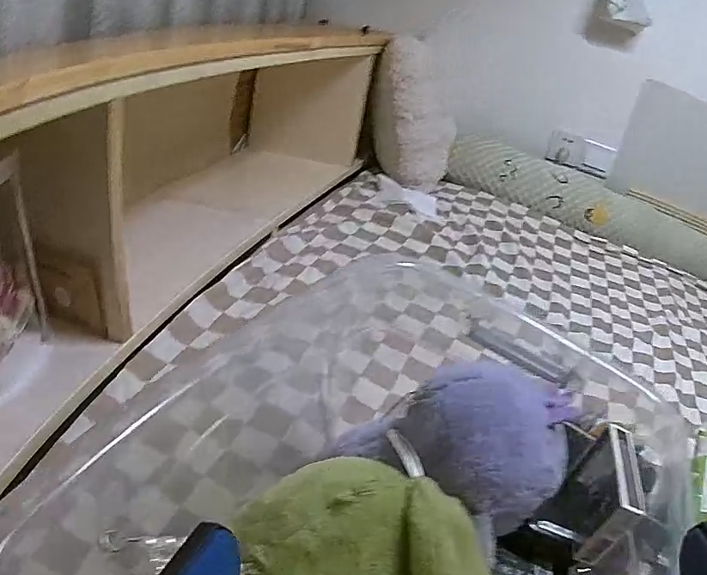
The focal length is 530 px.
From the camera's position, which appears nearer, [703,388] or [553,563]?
[553,563]

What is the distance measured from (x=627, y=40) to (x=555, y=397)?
1133mm

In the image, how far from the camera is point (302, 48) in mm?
685

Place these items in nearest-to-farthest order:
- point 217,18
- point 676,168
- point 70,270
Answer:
point 70,270
point 217,18
point 676,168

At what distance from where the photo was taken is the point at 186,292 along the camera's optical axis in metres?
0.621

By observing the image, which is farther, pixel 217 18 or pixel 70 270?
pixel 217 18

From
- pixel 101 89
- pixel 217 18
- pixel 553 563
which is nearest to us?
pixel 553 563

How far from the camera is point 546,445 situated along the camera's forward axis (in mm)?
280

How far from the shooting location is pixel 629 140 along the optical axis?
1.157 meters

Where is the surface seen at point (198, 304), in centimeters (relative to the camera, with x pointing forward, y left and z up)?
(62.4, 18.9, -1.6)

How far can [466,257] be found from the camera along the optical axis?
894 millimetres

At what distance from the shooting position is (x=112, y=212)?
44.2 cm

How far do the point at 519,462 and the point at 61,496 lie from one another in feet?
0.754

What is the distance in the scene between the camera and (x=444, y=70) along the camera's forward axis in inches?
49.39

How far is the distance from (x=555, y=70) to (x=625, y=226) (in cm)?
42.5

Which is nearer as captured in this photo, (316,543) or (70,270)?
(316,543)

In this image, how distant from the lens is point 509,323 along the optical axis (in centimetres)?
38.4

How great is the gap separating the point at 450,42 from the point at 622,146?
0.501 m

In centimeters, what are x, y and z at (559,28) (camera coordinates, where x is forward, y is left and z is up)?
(110.8, -45.8, 65.0)

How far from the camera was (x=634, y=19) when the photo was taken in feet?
3.105

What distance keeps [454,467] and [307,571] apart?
0.338 feet

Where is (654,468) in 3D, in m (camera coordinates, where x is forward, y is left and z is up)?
(0.287, -0.193, -0.114)

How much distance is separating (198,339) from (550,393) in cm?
40.0
